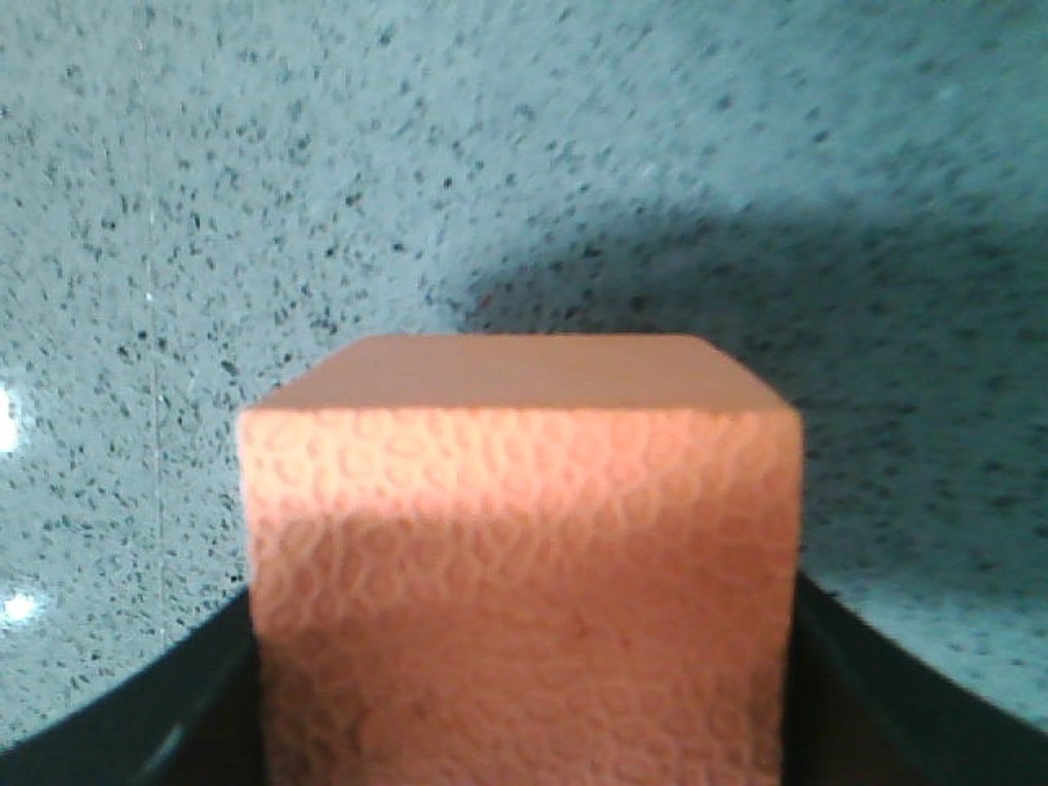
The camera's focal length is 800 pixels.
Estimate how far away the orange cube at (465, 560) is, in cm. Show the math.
Real size ≈ 5.8 cm
Edges: (251, 560), (796, 560)
Size in the image = 796 - 251 = 545 px
Depth = focal length · real size / size in the image = 800 · 5.8 / 545 = 8.5 cm
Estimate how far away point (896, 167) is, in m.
0.148
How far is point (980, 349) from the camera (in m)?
0.149
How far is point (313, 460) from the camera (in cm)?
8.7
